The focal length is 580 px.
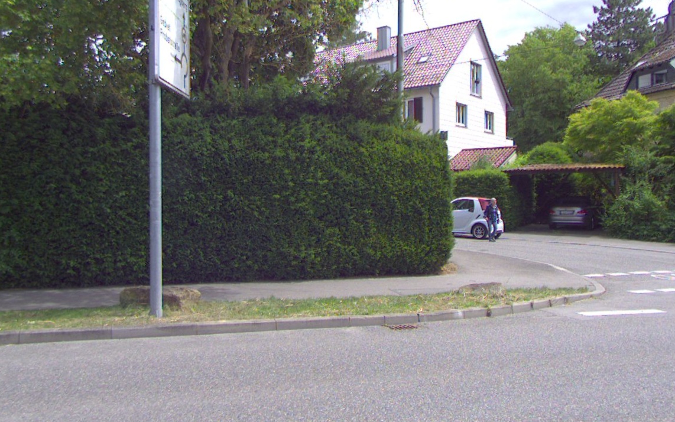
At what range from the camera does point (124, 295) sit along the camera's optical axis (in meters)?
8.37

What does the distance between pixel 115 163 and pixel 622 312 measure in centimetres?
870

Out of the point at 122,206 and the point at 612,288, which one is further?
the point at 612,288

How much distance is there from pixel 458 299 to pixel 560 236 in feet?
49.7

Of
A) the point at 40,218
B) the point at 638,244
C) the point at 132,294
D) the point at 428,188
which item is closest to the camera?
the point at 132,294

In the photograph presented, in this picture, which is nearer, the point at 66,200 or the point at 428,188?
the point at 66,200

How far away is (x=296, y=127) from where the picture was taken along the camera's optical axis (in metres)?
11.8

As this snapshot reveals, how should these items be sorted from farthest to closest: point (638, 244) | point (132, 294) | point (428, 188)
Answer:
point (638, 244) > point (428, 188) > point (132, 294)

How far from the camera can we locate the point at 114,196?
10.5m

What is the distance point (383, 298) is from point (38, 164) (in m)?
6.51

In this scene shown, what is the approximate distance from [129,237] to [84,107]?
2629 millimetres

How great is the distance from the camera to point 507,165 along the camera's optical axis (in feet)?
85.0

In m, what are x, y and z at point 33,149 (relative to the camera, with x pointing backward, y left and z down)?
(-10.04, 5.50, -1.07)

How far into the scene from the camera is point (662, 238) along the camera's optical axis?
2184cm

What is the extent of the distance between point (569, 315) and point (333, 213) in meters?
5.10

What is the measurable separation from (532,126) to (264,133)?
48.7 m

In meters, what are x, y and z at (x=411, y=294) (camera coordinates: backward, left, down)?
(-9.72, -1.19, 1.31)

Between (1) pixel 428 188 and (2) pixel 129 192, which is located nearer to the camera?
(2) pixel 129 192

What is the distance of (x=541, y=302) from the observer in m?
9.52

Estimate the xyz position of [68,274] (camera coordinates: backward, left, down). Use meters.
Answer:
(-10.31, 4.95, 1.13)

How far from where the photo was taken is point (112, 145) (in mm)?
10462

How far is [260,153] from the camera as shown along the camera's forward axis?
11372 mm

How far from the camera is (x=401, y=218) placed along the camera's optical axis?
497 inches
